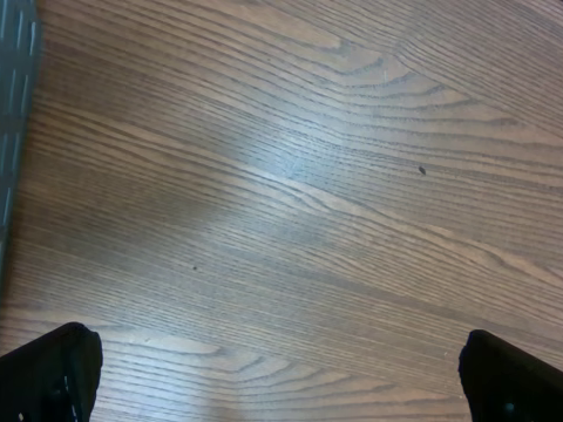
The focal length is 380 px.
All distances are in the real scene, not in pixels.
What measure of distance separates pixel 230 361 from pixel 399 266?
17.9 cm

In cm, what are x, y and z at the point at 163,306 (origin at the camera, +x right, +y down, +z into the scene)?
(-10.0, 8.1, 32.3)

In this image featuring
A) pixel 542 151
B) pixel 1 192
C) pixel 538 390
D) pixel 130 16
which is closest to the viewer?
pixel 538 390

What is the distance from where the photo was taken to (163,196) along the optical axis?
1.003ft

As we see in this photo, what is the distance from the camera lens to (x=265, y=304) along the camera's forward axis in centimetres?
34.0

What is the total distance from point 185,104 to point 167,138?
3.0 centimetres

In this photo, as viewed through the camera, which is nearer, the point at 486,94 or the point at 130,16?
the point at 130,16

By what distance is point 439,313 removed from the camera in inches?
14.92

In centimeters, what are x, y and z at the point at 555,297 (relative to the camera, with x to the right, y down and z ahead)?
(29.2, 9.2, 40.5)

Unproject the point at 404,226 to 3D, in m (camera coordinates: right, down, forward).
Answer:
(0.113, 0.015, 0.353)

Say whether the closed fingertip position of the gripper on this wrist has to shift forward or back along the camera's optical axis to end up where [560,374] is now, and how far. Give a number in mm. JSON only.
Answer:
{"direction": "back", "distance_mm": 24}

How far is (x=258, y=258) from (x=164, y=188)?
0.322ft

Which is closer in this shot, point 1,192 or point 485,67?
point 1,192

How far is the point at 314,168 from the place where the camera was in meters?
0.326

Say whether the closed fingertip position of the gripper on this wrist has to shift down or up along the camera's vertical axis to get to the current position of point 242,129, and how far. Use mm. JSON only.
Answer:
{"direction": "up", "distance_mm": 100}

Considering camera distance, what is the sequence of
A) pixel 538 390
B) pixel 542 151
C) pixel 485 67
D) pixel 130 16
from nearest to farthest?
pixel 538 390
pixel 130 16
pixel 485 67
pixel 542 151

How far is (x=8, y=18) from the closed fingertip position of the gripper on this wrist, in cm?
22.5

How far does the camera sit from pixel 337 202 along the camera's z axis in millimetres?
336

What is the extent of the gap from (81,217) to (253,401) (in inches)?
8.92

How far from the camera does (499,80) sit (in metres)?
0.345

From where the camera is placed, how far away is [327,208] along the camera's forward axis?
13.18 inches

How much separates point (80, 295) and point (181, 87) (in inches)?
7.37

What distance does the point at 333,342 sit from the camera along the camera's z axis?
14.24 inches

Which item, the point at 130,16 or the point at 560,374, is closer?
the point at 560,374

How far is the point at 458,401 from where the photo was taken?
40.5 cm

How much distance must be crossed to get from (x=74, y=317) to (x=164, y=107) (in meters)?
0.187

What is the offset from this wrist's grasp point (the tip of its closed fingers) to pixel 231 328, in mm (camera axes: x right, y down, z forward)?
(-43, 71, 243)
